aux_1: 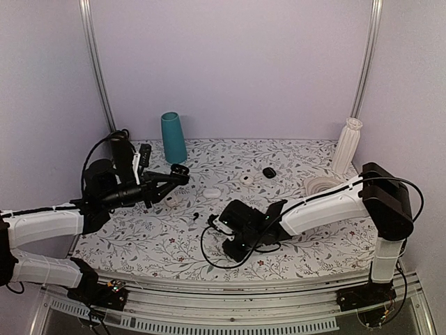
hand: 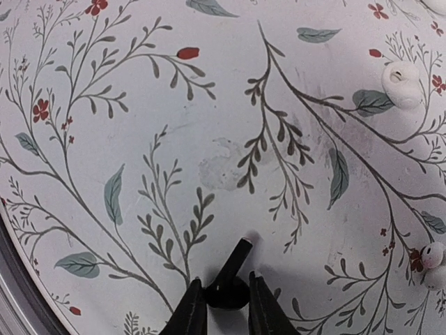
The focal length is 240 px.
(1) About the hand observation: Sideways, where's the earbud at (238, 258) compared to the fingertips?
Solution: Right: 0.005 metres.
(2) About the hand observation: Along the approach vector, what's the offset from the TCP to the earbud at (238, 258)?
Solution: 0.008 metres.
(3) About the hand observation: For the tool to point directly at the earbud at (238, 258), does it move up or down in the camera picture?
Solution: Up.
